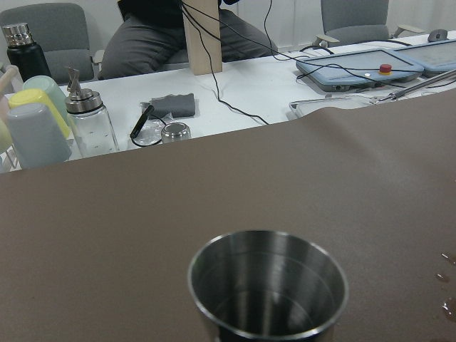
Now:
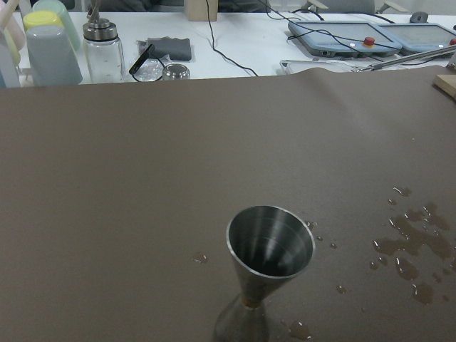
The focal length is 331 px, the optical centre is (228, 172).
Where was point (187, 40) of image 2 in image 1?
[191, 95]
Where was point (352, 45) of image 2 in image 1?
[367, 75]
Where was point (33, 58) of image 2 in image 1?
[14, 140]
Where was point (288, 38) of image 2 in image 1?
[298, 78]
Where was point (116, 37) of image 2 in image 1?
[101, 105]
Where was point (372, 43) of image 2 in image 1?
[390, 69]
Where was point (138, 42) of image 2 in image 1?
[142, 104]
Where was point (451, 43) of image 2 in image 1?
out of view
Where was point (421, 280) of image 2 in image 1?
out of view
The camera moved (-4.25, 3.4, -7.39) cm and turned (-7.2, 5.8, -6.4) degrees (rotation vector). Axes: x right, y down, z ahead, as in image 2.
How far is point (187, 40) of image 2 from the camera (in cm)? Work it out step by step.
Match in image 1: (191, 95)
Lens distortion: small
Without the rotation = (191, 95) rotated by (7.2, -5.8, 6.4) degrees = (166, 42)
Parallax in x = 166 - 187 = -21 px
Pixels from centre = 166 - 228 = -62 px
Depth = (focal length * move right - pixels from centre * move ahead) / parallax = (331 * (-4.25) - (-62) * (-7.39)) / (-21) = (-1406.75 - 458.18) / (-21) = -1864.93 / (-21) = 88.8 cm
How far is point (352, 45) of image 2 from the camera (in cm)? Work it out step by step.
Match in image 1: (367, 75)
Lens distortion: small
Without the rotation = (367, 75) rotated by (7.2, -5.8, 6.4) degrees = (346, 47)
Parallax in x = 346 - 352 = -6 px, too small to triangulate
Estimated depth ~ 93.5 cm
